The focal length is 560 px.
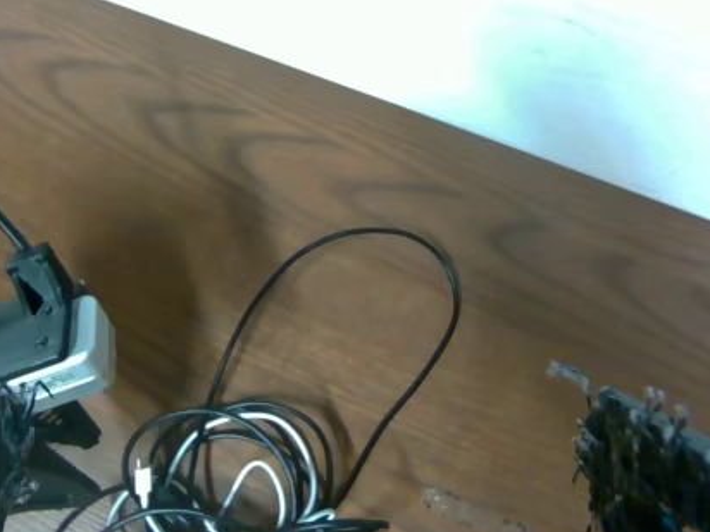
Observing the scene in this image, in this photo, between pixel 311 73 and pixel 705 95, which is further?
pixel 311 73

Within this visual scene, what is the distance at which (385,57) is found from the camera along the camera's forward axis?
1.588 feet

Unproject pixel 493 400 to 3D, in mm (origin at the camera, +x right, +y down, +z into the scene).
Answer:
(103, 101, 439)

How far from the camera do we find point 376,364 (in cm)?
43.9

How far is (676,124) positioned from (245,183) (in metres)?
0.340

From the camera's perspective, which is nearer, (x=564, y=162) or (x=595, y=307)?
(x=595, y=307)

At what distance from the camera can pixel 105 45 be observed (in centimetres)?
52.4

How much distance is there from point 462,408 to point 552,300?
11.9cm

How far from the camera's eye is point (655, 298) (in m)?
0.485

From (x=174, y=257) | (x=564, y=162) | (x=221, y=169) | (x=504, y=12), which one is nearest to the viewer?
(x=504, y=12)

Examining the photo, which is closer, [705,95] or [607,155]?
[705,95]

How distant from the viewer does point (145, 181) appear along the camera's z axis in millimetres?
474

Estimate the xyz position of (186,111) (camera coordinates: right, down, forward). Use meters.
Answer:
(-0.157, -0.145, 0.505)

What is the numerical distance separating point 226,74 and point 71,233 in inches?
8.25

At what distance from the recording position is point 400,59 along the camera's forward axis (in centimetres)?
48.1

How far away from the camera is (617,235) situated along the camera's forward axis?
0.504 metres

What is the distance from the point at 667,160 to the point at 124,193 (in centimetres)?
45.1

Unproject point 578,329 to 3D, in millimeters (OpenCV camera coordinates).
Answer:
(175, 50, 468)

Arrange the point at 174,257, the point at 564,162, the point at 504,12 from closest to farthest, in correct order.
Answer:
the point at 504,12 → the point at 174,257 → the point at 564,162

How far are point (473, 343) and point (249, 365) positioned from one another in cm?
17.6

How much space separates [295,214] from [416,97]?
15.7 cm

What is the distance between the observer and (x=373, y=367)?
0.437m

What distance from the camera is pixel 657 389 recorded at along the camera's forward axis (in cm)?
45.6
